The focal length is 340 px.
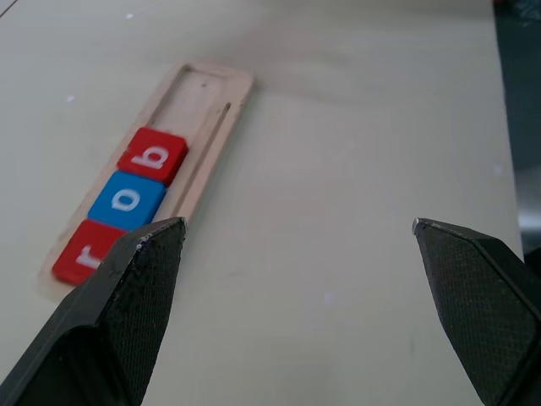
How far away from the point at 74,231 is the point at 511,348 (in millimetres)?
179

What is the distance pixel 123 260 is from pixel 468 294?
0.246 feet

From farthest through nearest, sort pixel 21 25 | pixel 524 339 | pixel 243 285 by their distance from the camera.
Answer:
pixel 21 25 → pixel 243 285 → pixel 524 339

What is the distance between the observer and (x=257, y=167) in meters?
0.192

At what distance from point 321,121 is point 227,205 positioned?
81mm

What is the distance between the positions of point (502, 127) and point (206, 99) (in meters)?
0.191

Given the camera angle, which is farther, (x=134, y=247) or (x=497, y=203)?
(x=497, y=203)

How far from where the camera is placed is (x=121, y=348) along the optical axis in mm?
61

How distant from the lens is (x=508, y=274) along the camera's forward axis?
0.065m

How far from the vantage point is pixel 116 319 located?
2.36 inches

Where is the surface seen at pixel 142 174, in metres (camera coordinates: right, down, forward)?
(-0.069, -0.016, 0.178)

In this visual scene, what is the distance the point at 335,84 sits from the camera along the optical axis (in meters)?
0.225

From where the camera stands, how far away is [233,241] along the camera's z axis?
0.559ft

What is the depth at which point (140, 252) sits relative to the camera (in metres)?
0.071

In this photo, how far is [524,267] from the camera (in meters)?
0.067

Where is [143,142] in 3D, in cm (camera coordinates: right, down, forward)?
(-7.2, -3.5, 18.8)

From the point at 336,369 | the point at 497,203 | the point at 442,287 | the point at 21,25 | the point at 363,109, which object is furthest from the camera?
the point at 21,25

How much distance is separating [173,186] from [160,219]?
2.1 cm

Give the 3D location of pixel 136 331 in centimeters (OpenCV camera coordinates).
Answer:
(-2.7, 2.6, 6.7)

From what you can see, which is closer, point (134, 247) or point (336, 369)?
point (134, 247)

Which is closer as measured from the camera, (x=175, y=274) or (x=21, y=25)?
(x=175, y=274)

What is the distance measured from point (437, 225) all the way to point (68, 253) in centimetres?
15.7

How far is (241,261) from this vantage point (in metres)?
0.166
